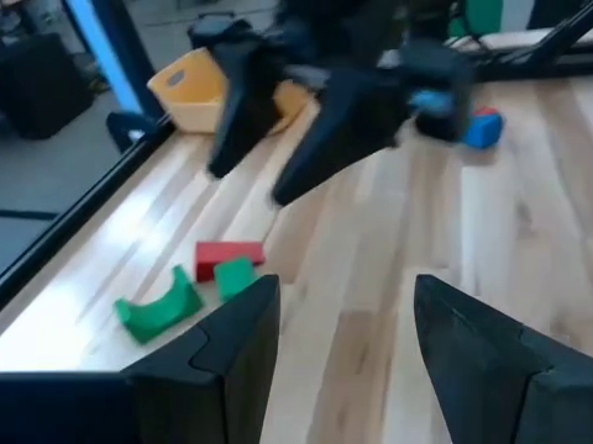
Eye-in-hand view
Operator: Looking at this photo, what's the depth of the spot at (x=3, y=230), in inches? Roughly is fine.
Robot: That's 86 in.
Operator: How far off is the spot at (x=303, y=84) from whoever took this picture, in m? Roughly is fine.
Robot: I'd say 0.24 m.
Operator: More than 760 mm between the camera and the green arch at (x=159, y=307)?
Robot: no
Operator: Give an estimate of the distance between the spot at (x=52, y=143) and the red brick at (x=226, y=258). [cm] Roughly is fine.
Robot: Around 310 cm, point to point.
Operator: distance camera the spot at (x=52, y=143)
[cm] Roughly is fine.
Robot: That's 290 cm.
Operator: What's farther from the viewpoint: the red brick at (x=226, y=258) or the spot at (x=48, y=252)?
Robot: The spot at (x=48, y=252), it's more distant.
